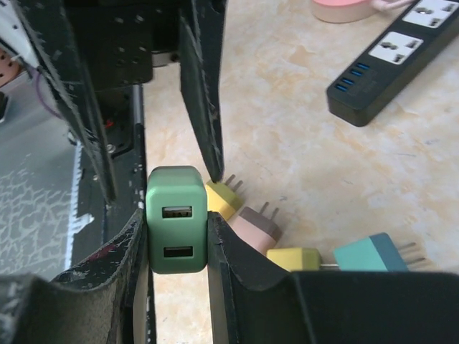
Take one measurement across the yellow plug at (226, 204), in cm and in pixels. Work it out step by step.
True span ≈ 3.9 cm
Edge pixels: (223, 182), (228, 219)
Apparent span = sqrt((228 - 223)^2 + (219 - 182)^2) = 37 px
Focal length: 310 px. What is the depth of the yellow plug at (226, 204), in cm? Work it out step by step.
Distance = focal length * true span / apparent span = 310 * 3.9 / 37 = 32.7 cm
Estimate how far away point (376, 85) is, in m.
0.303
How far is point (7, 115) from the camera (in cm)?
71.5
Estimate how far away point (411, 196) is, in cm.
27.4
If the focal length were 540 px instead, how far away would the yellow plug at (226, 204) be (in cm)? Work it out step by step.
Distance = focal length * true span / apparent span = 540 * 3.9 / 37 = 56.9 cm
